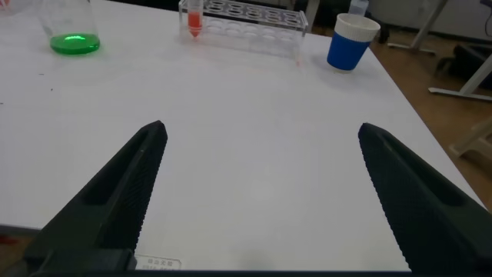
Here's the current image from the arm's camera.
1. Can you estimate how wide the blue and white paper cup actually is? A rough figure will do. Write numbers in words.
sixty-four millimetres
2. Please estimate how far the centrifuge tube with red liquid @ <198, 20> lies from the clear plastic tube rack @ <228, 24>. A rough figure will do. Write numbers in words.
one hundred eight millimetres
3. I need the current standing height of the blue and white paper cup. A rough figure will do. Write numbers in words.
ninety-two millimetres
